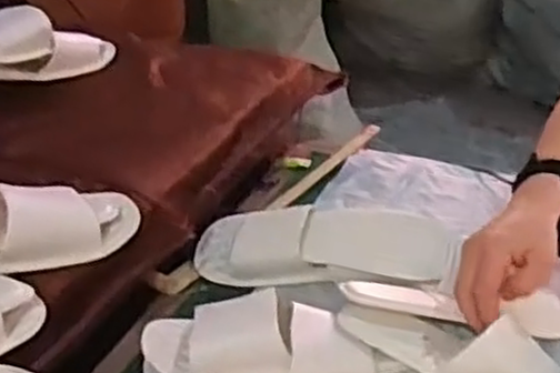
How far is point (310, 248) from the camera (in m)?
0.84
